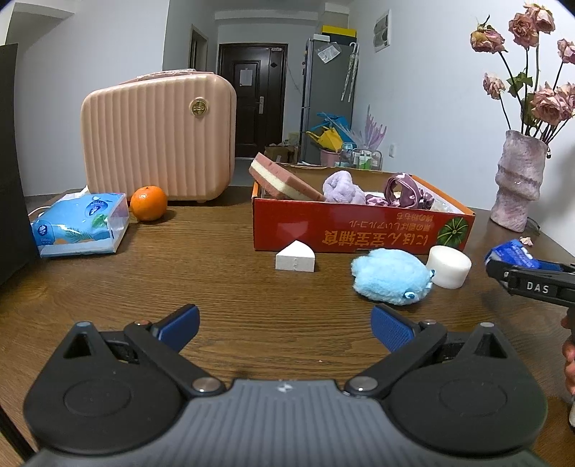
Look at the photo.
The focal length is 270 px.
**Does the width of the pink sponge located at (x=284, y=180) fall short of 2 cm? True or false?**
False.

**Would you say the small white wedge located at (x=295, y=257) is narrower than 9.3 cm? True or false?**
True.

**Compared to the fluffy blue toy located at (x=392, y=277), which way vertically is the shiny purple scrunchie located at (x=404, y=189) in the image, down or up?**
up

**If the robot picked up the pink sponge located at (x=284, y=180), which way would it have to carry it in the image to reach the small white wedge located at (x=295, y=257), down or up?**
down

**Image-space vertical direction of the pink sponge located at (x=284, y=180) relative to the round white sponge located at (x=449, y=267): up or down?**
up

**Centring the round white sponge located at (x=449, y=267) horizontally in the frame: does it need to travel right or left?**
left

